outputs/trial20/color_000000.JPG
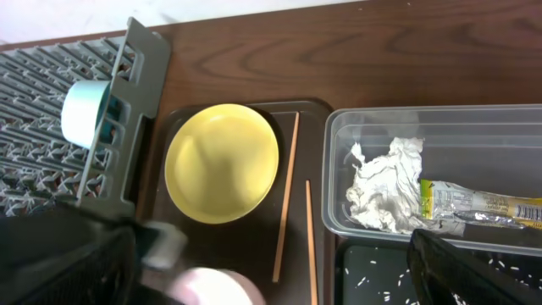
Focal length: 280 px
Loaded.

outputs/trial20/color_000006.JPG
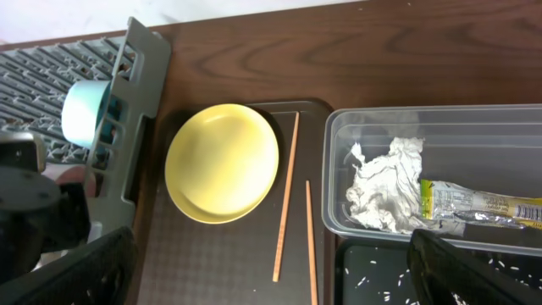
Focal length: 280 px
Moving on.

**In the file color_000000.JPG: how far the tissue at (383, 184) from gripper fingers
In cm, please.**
roughly 28 centimetres

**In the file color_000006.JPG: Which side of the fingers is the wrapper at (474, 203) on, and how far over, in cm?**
23 centimetres right

